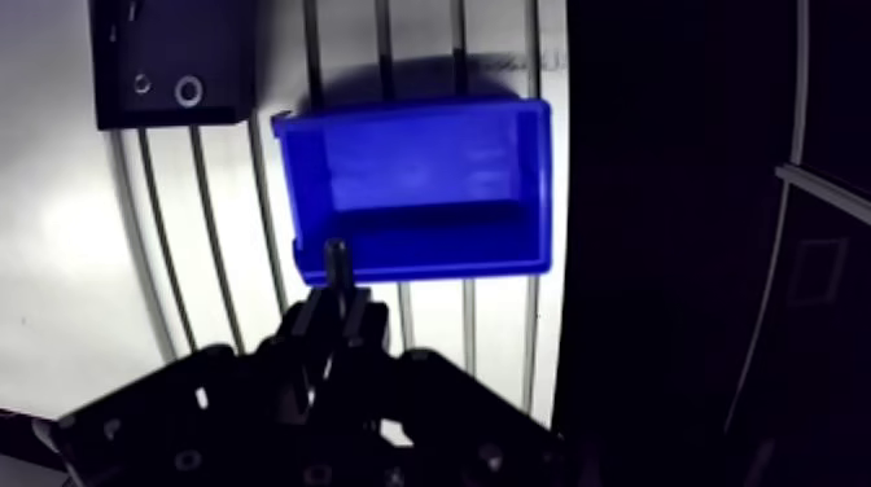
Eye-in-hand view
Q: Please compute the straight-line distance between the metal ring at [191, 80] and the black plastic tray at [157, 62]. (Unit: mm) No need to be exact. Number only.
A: 36
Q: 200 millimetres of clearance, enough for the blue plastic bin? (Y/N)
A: Y
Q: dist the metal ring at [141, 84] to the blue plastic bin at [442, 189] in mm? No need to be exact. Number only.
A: 246
